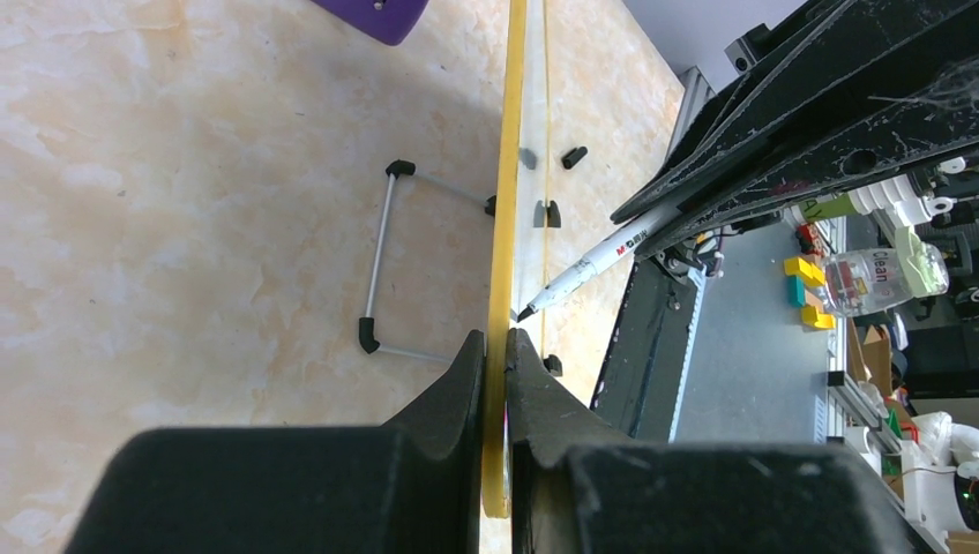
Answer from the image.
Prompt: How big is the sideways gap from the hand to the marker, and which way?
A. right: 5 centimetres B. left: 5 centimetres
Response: A

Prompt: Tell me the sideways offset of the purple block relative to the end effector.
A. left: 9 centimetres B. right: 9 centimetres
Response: A

